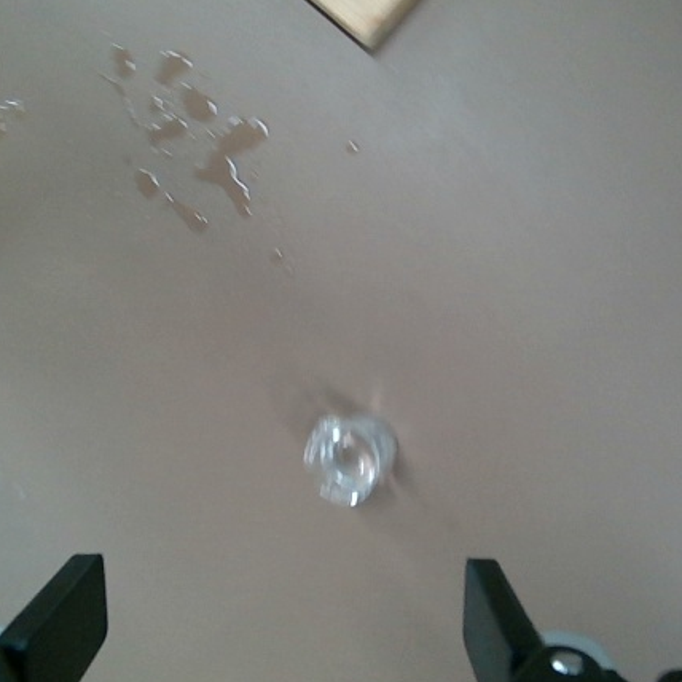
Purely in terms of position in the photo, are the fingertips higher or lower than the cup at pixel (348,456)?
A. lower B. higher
A. lower
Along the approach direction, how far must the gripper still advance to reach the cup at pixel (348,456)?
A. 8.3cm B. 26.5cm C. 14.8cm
B. 26.5cm
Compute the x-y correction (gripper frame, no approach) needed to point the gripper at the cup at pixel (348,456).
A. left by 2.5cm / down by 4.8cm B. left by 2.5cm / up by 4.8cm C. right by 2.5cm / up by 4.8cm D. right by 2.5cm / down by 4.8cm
D. right by 2.5cm / down by 4.8cm
